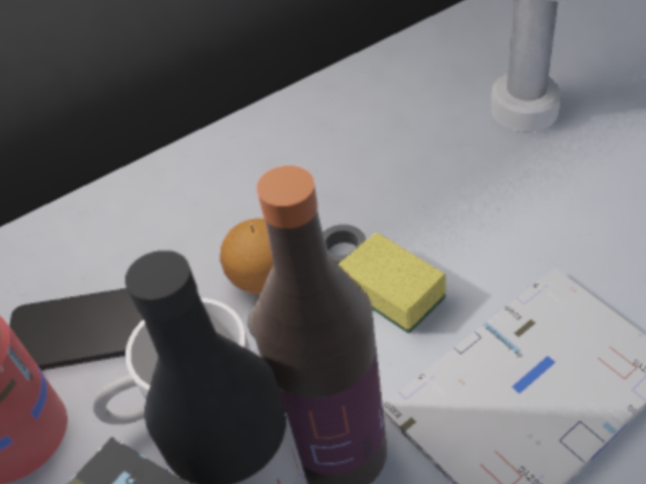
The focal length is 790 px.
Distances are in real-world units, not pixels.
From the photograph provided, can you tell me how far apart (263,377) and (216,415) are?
0.04m

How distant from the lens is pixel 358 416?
1.761ft

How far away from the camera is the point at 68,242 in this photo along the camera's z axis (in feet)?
2.73

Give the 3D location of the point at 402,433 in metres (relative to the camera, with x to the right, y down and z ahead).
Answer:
(0.065, 0.157, 0.643)

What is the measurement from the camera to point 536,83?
83.7cm

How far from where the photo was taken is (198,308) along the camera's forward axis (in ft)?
1.31

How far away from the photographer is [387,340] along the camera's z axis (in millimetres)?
706

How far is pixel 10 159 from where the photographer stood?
92.9cm

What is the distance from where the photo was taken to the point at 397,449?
0.64 metres

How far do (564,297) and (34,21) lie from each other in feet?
1.95

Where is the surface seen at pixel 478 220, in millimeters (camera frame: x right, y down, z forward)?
(158, -21, 790)

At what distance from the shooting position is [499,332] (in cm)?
68.3

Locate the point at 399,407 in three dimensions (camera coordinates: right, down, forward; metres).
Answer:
(0.063, 0.137, 0.647)

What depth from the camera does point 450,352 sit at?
26.62 inches
